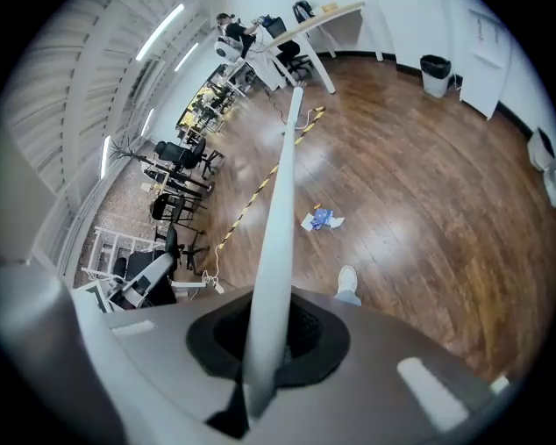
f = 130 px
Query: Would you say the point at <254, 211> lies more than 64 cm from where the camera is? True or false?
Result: True
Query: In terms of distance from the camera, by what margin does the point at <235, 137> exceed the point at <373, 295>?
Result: Around 158 cm deeper.
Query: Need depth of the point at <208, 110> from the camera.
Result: I'd estimate 316 cm.
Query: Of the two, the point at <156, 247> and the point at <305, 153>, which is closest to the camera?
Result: the point at <305, 153>
